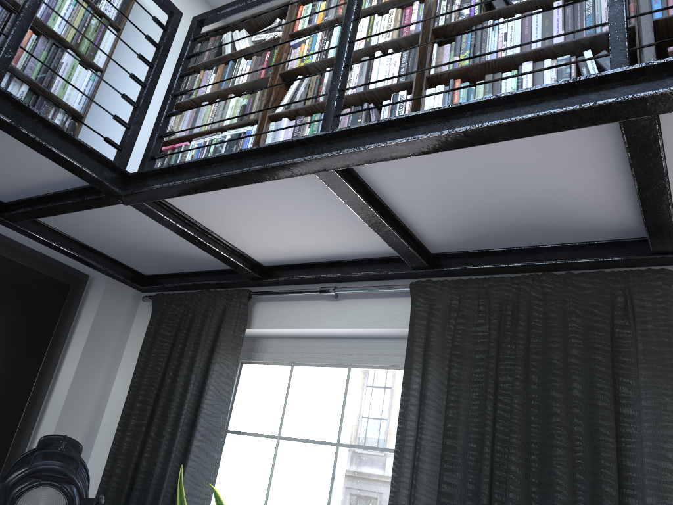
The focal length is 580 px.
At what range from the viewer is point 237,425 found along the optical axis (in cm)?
282

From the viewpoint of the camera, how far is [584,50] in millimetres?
2319

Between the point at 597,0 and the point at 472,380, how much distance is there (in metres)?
1.59

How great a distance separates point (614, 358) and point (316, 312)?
4.20 feet

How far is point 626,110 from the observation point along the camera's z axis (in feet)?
4.41

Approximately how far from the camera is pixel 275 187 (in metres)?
2.13

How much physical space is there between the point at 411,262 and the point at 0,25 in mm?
2059

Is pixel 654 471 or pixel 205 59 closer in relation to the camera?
pixel 654 471

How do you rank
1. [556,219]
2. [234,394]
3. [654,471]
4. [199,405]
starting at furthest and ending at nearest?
[234,394] → [199,405] → [556,219] → [654,471]

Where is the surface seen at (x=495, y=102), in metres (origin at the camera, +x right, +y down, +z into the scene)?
(0.41, -0.33, 1.51)

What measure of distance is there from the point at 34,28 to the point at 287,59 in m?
1.26

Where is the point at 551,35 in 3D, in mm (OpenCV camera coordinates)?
(880, -792, 2380)

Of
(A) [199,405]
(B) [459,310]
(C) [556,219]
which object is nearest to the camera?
(C) [556,219]

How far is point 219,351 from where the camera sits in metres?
2.74

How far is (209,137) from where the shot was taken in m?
3.30

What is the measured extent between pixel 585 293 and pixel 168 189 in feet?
4.98

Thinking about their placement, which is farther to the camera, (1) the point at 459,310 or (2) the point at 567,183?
(1) the point at 459,310

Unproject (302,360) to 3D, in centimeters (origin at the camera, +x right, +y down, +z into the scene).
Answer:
(-16, 62, 276)

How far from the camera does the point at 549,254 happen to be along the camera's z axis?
2194 millimetres

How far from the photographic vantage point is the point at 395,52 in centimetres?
184

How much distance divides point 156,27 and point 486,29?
216cm

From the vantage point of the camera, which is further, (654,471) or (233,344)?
(233,344)

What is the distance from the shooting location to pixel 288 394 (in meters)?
2.73
